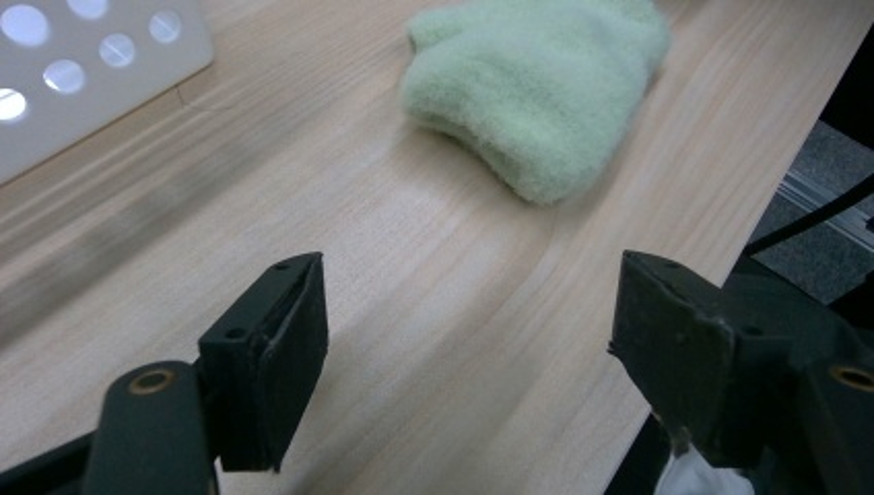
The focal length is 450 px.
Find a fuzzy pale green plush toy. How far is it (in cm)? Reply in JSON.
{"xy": [528, 73], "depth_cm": 13.4}
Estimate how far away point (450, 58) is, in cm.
13.5
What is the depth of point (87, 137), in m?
0.13
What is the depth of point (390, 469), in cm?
10.8
